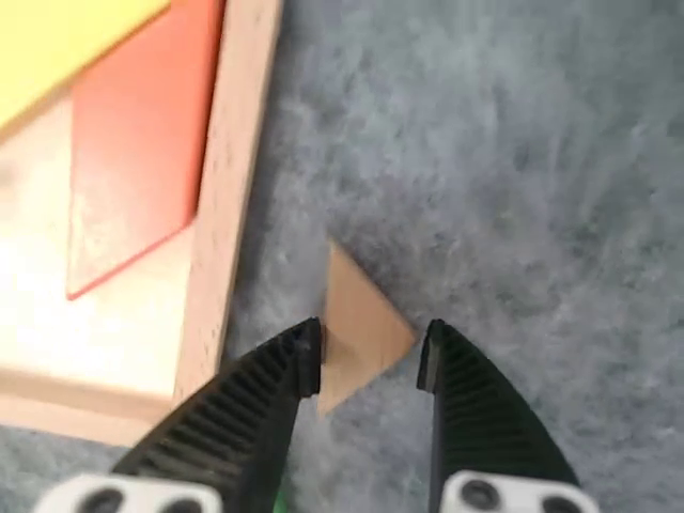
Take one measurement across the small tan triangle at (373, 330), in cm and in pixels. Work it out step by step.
Physical size ≈ 2.3 cm
Opposite edges: (325, 327), (414, 333)
Size in the image = √((414 − 325)² + (333 − 327)²) = 89 px
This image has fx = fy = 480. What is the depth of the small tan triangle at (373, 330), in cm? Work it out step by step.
Depth = focal length × physical size ÷ size in the image = 480 × 2.3 ÷ 89 = 12.4 cm
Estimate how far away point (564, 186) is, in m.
0.114
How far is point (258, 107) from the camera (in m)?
0.099
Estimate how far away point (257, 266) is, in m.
0.120
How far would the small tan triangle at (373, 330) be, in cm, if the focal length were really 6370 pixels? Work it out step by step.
Depth = focal length × physical size ÷ size in the image = 6370 × 2.3 ÷ 89 = 164.6 cm
